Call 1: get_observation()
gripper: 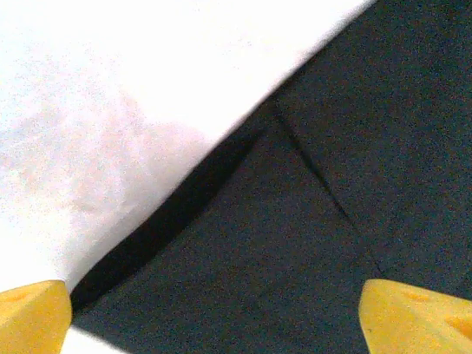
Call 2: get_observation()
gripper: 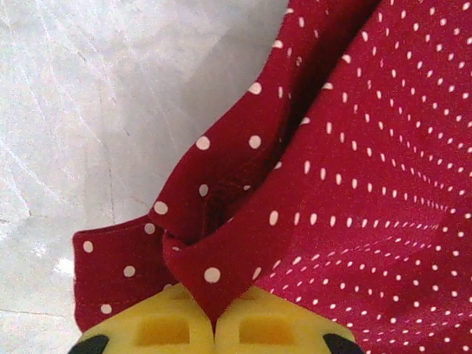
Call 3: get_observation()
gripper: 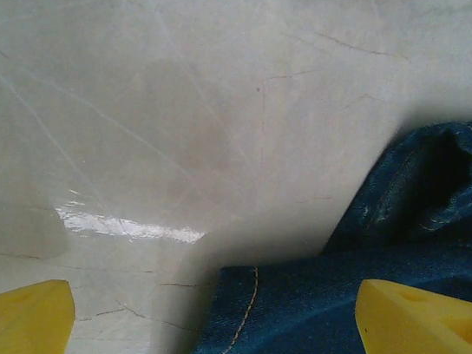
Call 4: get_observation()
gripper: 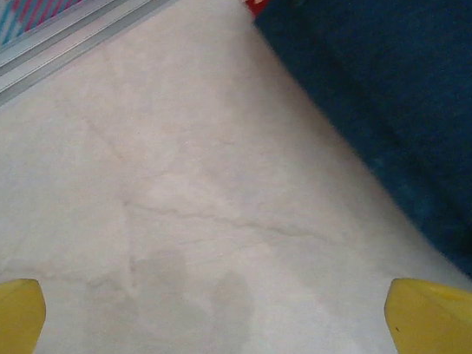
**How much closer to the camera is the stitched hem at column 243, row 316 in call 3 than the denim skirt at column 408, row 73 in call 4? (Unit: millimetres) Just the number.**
42

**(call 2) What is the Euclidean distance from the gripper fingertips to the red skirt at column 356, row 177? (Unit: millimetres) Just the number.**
97

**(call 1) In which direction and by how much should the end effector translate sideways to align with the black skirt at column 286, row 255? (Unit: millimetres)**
right 37

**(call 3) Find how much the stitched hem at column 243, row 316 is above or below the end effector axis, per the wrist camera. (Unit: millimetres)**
down 26

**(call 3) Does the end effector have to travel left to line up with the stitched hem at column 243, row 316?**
No

